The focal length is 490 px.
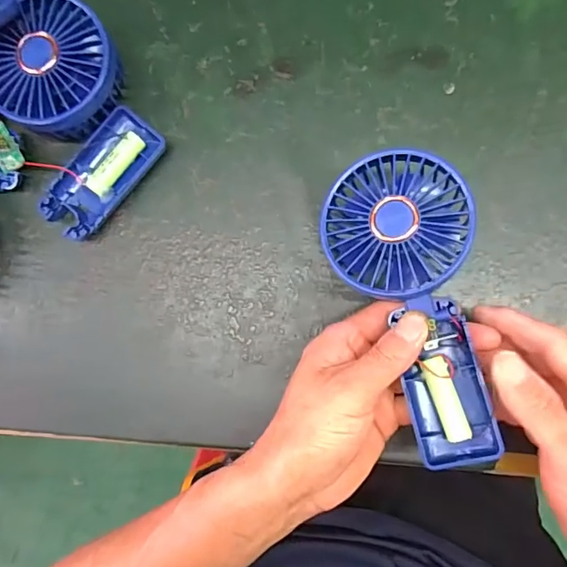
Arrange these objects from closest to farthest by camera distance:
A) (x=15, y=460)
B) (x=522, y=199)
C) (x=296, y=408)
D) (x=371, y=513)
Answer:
(x=296, y=408) → (x=522, y=199) → (x=371, y=513) → (x=15, y=460)

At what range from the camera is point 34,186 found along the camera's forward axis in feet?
1.172

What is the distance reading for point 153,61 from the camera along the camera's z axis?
361mm

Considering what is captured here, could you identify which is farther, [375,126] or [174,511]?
[375,126]

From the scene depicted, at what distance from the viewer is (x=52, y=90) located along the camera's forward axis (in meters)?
0.321

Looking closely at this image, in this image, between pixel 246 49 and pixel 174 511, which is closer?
pixel 174 511

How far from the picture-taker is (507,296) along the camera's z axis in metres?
0.325

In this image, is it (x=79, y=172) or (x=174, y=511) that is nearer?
(x=174, y=511)

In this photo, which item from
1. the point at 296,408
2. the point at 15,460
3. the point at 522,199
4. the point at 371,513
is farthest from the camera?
the point at 15,460

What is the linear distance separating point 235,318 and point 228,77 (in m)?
0.173

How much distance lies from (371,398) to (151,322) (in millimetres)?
167

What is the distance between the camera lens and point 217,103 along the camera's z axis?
35.3 cm

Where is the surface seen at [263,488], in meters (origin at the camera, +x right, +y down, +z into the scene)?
(-0.011, 0.111, 0.260)

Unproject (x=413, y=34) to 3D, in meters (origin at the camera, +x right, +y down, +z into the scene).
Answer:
(0.092, -0.175, 0.346)

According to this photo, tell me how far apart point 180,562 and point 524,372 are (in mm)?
219

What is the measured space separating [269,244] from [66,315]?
0.494 feet

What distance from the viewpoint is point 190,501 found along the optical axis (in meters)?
0.282

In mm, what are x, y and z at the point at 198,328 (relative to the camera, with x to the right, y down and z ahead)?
(-59, 31, 338)

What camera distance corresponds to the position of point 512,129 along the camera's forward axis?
0.335 meters

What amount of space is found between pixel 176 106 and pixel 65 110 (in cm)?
7.4

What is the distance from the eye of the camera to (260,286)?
340 millimetres

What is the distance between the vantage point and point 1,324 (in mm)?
347

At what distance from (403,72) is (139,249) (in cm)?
22.3
